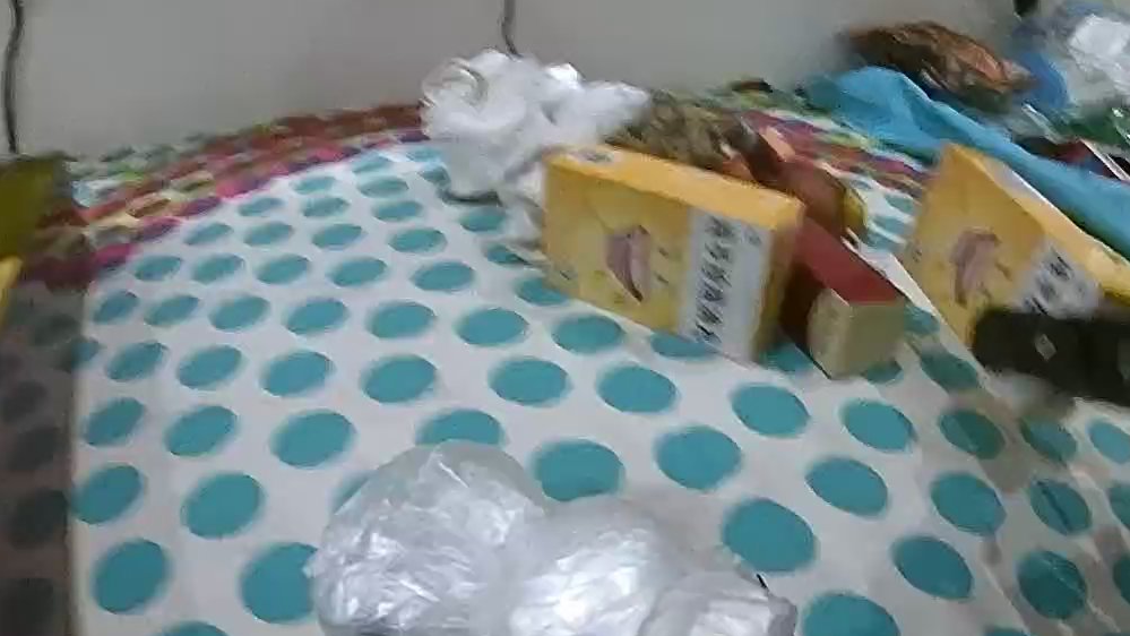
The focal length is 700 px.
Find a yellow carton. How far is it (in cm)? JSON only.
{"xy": [681, 249], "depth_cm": 21.7}
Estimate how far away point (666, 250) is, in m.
0.220
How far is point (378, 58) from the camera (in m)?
0.440
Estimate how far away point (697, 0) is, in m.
0.464
